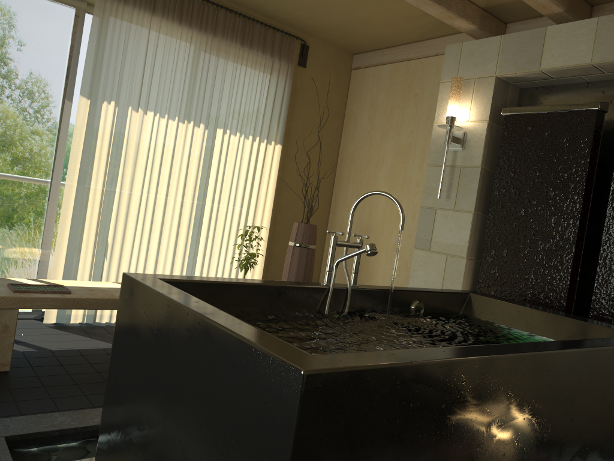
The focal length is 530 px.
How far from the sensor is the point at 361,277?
4790 millimetres

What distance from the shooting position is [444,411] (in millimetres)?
1348

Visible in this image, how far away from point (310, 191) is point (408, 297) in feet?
8.18

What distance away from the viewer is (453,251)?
3.66 metres

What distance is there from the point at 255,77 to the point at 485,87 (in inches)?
75.0

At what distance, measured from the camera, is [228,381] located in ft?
4.14

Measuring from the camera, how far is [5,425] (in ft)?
6.67

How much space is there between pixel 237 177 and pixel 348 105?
1.42 metres

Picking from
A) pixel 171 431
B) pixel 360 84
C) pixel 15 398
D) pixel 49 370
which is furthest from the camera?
pixel 360 84

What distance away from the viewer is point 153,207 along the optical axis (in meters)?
4.10

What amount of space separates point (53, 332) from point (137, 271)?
0.73 m

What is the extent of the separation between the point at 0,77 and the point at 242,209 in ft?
6.55

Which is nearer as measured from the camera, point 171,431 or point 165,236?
point 171,431

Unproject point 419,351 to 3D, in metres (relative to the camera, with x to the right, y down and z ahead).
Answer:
(0.29, 0.33, 1.37)

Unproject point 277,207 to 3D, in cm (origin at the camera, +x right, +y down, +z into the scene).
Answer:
(-27, -13, 485)

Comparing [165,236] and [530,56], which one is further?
[165,236]

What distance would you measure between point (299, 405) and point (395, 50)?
424 centimetres

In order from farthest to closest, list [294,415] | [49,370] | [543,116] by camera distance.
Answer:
[543,116], [49,370], [294,415]

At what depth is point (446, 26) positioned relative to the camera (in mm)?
4135

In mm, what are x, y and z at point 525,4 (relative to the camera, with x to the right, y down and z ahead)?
(1462, -1456, 3558)

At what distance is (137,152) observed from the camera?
3966 mm

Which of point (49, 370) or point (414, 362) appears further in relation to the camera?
point (49, 370)

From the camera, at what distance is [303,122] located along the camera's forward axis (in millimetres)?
4922
